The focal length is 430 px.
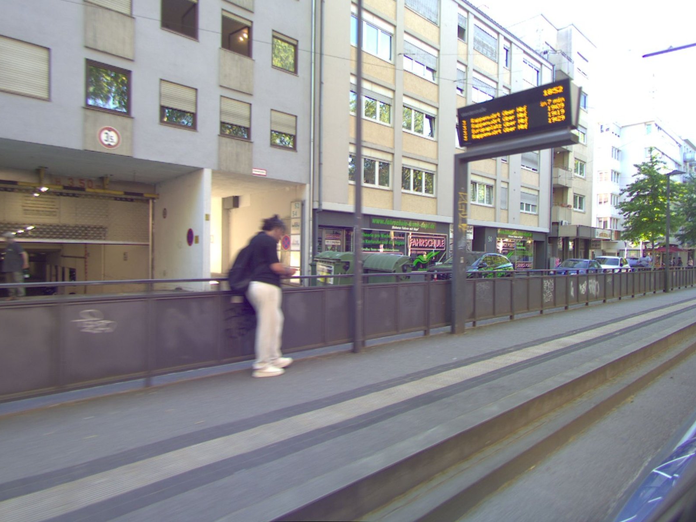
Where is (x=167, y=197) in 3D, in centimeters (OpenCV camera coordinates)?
(-684, -232, 1586)

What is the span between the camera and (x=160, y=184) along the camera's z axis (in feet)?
53.6

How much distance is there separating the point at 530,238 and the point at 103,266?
27.2 meters

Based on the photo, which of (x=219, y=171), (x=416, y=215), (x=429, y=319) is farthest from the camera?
(x=416, y=215)

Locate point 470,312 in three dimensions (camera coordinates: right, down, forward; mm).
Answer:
(2107, 865, 7645)

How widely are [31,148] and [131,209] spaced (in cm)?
802

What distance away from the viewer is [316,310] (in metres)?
5.23

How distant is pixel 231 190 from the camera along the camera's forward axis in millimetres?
18850

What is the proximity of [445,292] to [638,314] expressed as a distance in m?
4.85

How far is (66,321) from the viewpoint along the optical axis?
3.37m

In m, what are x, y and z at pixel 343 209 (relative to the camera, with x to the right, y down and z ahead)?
(-0.21, -2.03, 17.62)

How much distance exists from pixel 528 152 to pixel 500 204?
536 centimetres

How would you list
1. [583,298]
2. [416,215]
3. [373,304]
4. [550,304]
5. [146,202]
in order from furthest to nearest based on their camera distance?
[416,215]
[146,202]
[583,298]
[550,304]
[373,304]

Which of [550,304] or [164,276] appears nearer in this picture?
[164,276]

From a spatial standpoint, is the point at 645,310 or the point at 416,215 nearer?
the point at 645,310

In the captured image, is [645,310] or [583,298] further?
[583,298]

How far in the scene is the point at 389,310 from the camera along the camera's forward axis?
20.5 ft

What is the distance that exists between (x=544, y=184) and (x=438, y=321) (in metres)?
27.6

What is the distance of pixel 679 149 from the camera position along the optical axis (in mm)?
60553

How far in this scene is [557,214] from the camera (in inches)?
1281

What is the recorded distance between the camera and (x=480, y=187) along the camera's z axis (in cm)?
2567

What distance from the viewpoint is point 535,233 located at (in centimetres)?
3061

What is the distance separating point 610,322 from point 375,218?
475 inches
